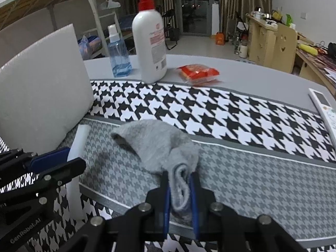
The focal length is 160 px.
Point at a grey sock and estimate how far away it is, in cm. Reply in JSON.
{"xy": [159, 143], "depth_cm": 16.5}
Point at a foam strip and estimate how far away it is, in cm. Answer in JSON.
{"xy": [78, 140], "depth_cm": 15.2}
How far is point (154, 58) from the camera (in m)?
0.268
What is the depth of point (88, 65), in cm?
43.7
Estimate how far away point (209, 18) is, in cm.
279.0
